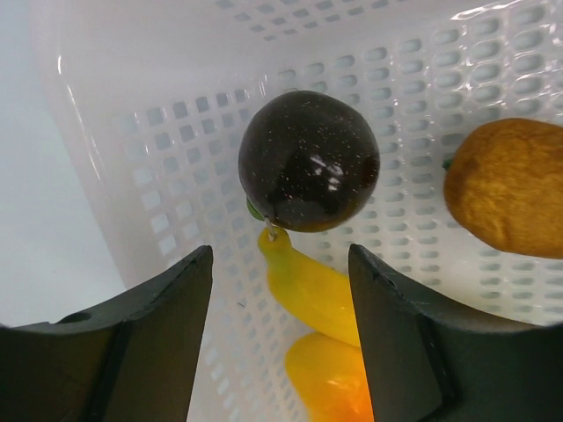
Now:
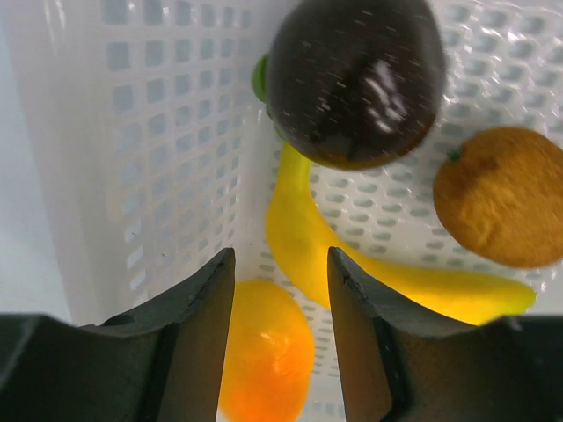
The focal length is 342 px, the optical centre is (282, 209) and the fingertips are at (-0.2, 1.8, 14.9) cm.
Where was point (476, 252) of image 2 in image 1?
[505, 250]
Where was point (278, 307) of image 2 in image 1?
[336, 354]
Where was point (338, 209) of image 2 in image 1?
[377, 238]
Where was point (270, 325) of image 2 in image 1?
[334, 372]
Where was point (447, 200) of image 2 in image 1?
[453, 208]
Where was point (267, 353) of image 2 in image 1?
[342, 398]
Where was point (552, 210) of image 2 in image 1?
[556, 189]
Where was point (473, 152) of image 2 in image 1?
[459, 157]
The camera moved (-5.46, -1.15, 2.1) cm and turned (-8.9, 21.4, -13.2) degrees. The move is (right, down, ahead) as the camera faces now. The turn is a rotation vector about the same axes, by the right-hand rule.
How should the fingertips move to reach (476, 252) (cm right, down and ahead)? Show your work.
Match in image 1: (505, 250)
Lens distortion: small
Without the rotation = (505, 250) rotated by (8.9, -21.4, 13.2) degrees = (345, 223)
Shift in x = 345 − 476 = -131 px
Pixels from centre = 345 − 282 = 63 px
Depth = (focal length × move right − pixels from centre × move ahead) ÷ shift = (342 × (-5.46) − 63 × 2.1) ÷ (-131) = (-1867.32 − 132.3) ÷ (-131) = -1999.62 ÷ (-131) = 15.3 cm
Right of the camera = (x − centre x) × depth ÷ focal length = (476 − 282) × 15.3 ÷ 342 = 8.7 cm
Down from the camera = (y − centre y) × depth ÷ focal length = (252 − 209) × 15.3 ÷ 342 = 1.9 cm
Offset = (right, down, depth) − fingertips = (8.7, 1.9, 15.3) − (-0.2, 1.8, 14.9) = (8.9, 0.1, 0.4) cm
If I closed now, would that point be between the fingertips? no
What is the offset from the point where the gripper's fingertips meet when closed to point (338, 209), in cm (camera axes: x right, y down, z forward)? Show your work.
Match in image 1: (377, 238)
Lens distortion: small
Without the rotation = (377, 238) rotated by (8.9, -21.4, 13.2) degrees = (245, 190)
Shift in x = 245 − 338 = -93 px
Pixels from centre = 245 − 282 = -37 px
Depth = (focal length × move right − pixels from centre × move ahead) ÷ shift = (342 × (-5.46) − (-37) × 2.1) ÷ (-93) = (-1867.32 − (-77.7)) ÷ (-93) = -1789.62 ÷ (-93) = 19.2 cm
Right of the camera = (x − centre x) × depth ÷ focal length = (338 − 282) × 19.2 ÷ 342 = 3.1 cm
Down from the camera = (y − centre y) × depth ÷ focal length = (209 − 209) × 19.2 ÷ 342 = 0.0 cm
Offset = (right, down, depth) − fingertips = (3.1, 0.0, 19.2) − (-0.2, 1.8, 14.9) = (3.3, -1.8, 4.3) cm
If I closed now, would that point be between the fingertips? no
